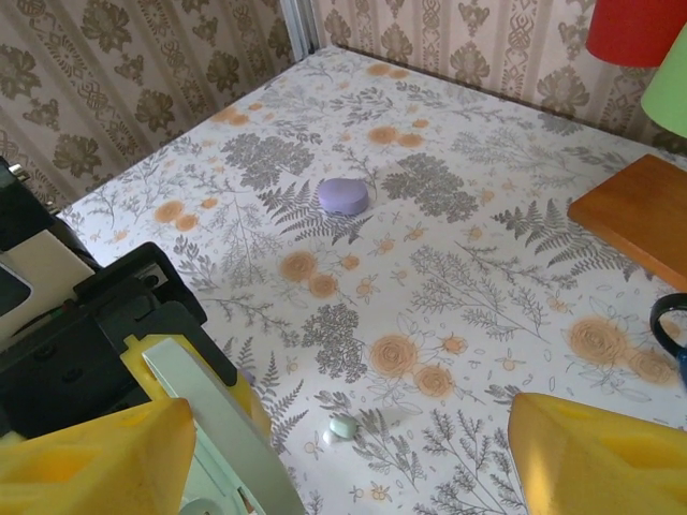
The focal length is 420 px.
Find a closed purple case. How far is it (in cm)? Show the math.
Location: (344, 195)
Edge pixels: (318, 196), (368, 196)
Span in pixels = 368 − 318 = 50 px
Actual span ≈ 5.9 cm
Depth = focal length × actual span ÷ span in pixels = 420 × 5.9 ÷ 50 = 49.6 cm
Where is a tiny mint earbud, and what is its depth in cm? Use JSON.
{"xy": [344, 427], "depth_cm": 33.2}
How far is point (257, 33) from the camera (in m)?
0.761
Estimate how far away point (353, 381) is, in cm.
36.7
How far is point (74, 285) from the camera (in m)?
0.158
